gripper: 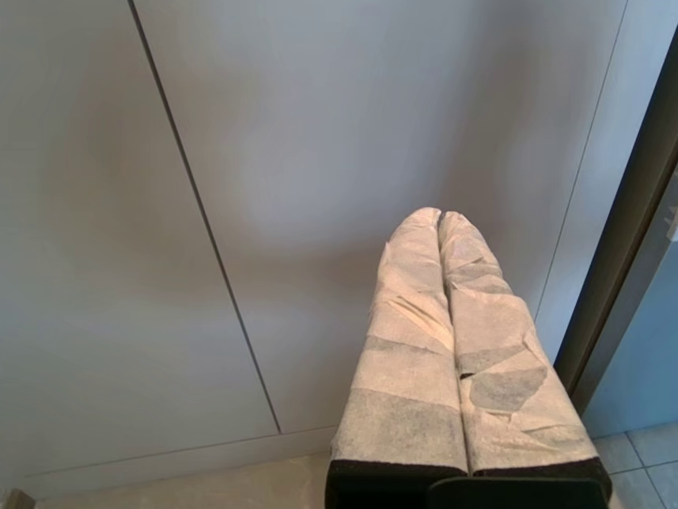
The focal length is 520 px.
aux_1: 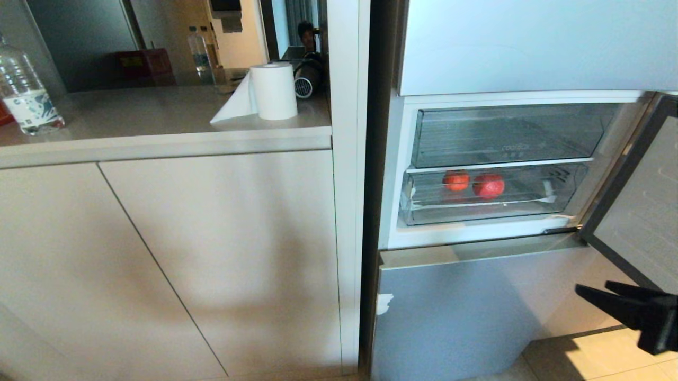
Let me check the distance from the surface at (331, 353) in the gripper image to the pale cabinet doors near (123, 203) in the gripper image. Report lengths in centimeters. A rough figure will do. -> 39
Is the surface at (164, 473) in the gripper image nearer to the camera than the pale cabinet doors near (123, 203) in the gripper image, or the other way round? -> pale cabinet doors near (123, 203) in the gripper image
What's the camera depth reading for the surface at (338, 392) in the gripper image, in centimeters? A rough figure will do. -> 90
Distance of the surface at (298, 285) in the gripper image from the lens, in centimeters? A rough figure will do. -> 70
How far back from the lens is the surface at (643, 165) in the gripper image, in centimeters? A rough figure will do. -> 63
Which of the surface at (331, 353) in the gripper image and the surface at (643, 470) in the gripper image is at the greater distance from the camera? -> surface at (643, 470) in the gripper image
